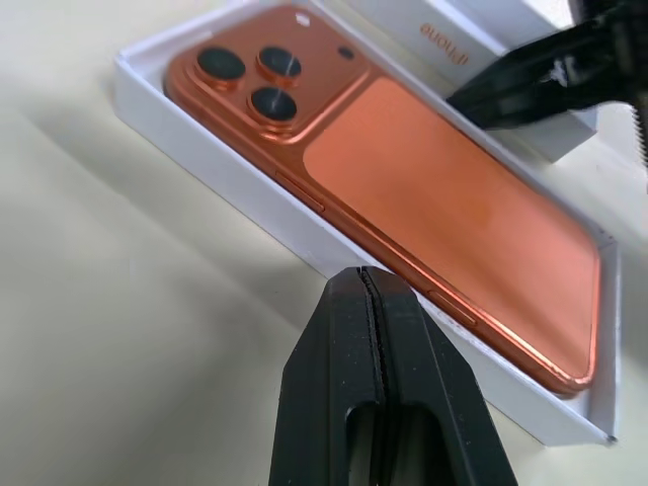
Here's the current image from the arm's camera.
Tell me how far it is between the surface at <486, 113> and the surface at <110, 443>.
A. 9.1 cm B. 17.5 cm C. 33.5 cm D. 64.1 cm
B
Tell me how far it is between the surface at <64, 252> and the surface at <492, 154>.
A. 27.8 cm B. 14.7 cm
B
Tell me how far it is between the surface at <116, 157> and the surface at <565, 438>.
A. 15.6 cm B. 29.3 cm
A
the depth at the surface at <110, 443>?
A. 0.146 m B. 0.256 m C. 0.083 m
C
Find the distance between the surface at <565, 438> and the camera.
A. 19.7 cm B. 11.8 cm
B
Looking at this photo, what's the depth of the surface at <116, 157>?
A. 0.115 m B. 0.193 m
A
